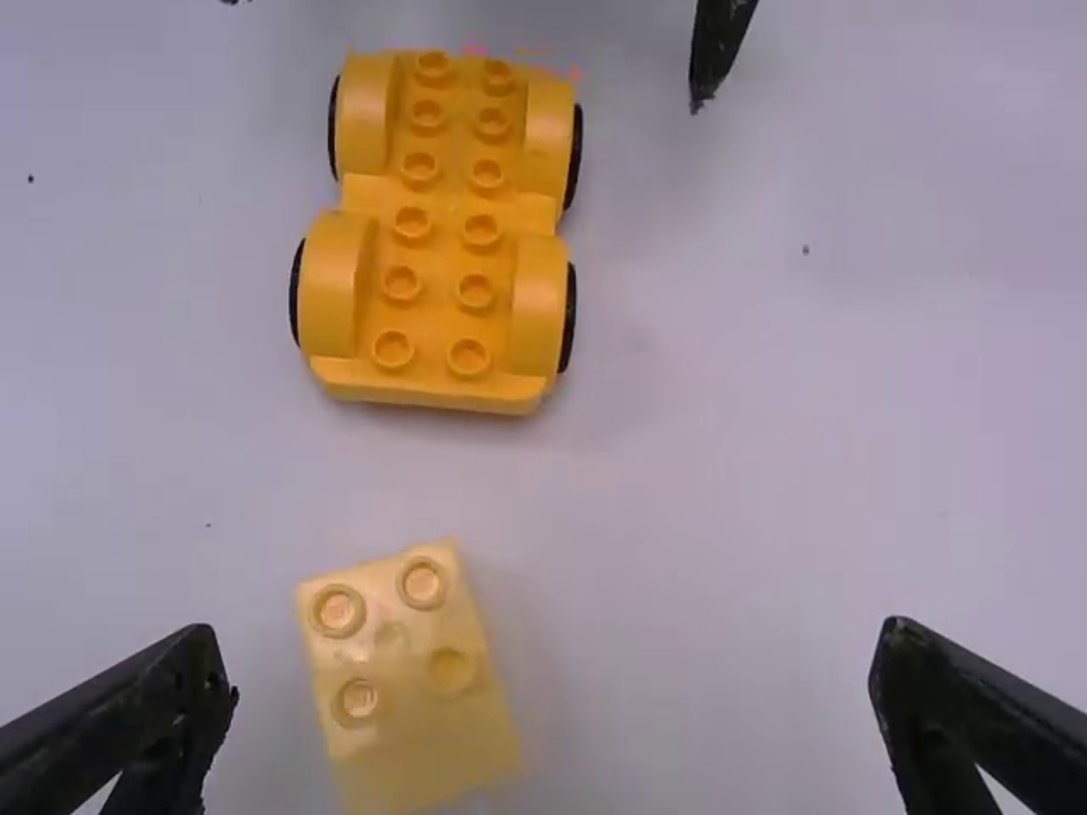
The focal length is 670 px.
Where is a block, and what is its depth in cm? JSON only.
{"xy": [406, 686], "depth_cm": 12.0}
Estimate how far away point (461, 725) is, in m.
0.120
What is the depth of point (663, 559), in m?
0.154
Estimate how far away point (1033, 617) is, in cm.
16.0
